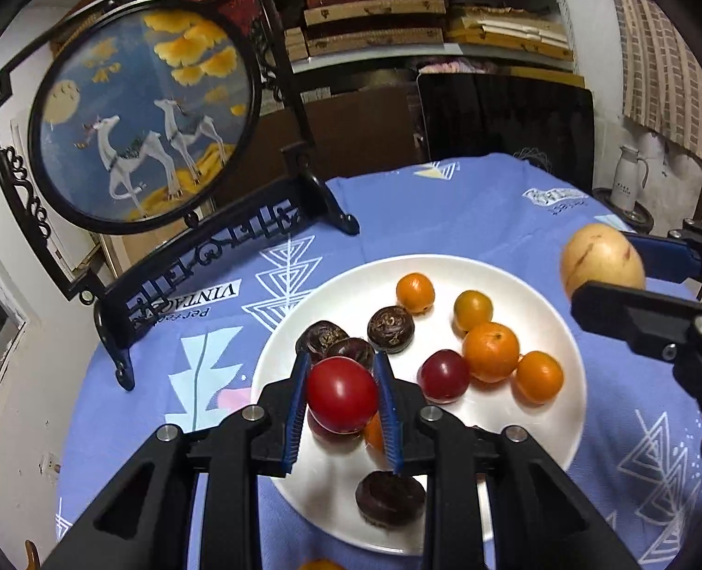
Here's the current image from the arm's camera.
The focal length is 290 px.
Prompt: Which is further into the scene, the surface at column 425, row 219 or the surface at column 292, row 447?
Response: The surface at column 425, row 219

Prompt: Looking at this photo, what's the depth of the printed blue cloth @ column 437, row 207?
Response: 40.9 centimeters

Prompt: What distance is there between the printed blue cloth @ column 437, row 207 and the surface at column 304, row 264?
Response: 21.8 centimeters

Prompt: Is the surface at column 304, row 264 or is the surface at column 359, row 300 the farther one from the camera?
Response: The surface at column 304, row 264

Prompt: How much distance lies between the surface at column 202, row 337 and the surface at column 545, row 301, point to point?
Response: 35.8 centimeters

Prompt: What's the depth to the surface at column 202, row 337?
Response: 29.6 centimeters

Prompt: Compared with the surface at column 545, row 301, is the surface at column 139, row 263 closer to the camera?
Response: No

